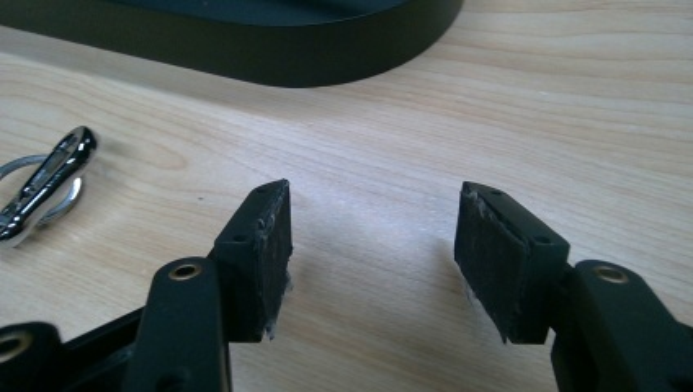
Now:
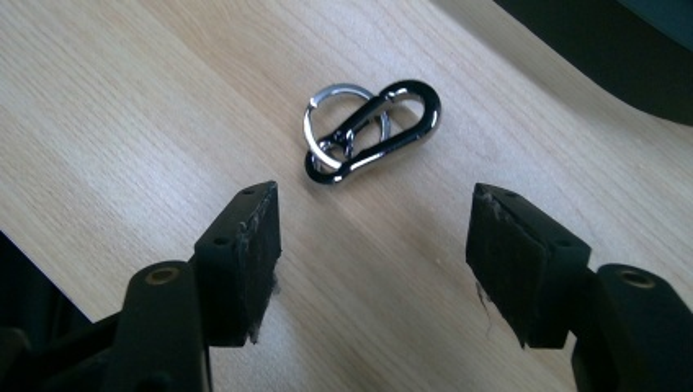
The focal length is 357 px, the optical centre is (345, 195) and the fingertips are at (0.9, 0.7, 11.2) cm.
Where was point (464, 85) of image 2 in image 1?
[147, 123]
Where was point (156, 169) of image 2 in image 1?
out of view
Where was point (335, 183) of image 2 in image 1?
[5, 240]
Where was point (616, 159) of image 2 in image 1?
[290, 126]
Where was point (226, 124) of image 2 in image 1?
out of view
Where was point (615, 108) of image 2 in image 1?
[278, 94]
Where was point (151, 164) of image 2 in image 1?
out of view
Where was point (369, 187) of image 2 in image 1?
[63, 232]
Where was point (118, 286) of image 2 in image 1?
out of view
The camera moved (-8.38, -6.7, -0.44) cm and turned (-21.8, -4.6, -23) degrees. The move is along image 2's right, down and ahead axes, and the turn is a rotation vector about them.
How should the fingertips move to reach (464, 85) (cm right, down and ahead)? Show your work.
Match in image 1: (147, 123)
Lens distortion: small
Without the rotation = (147, 123) rotated by (21.8, 4.6, 23) degrees = (226, -114)
Parallax in x = 226 − 464 = -238 px
Pixels from centre = 226 − 345 = -119 px
Depth = (focal length × move right − pixels from centre × move ahead) ÷ parallax = (357 × (-8.38) − (-119) × (-0.44)) ÷ (-238) = (-2991.66 − 52.36) ÷ (-238) = -3044.02 ÷ (-238) = 12.8 cm
Right of the camera = (x − centre x) × depth ÷ focal length = (464 − 345) × 12.8 ÷ 357 = 4.3 cm
Down from the camera = (y − centre y) × depth ÷ focal length = (85 − 195) × 12.8 ÷ 357 = -3.9 cm
Offset = (right, down, depth) − fingertips = (4.3, -3.9, 12.8) − (0.9, 0.7, 11.2) = (3.4, -4.6, 1.6) cm
Is that point where the fingertips would close? no
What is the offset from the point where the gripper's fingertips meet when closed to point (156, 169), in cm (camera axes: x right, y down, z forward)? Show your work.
Match in image 1: out of view, so can't triangulate
Estimated depth ≈ 12.5 cm
Right of the camera = (x − centre x) × depth ÷ focal length = (156 − 345) × 12.5 ÷ 357 = -6.6 cm
Down from the camera = (y − centre y) × depth ÷ focal length = (169 − 195) × 12.5 ÷ 357 = -0.9 cm
Offset = (right, down, depth) − fingertips = (-6.6, -0.9, 12.5) − (0.9, 0.7, 11.2) = (-7.5, -1.6, 1.3) cm
Is that point where the fingertips would close? no
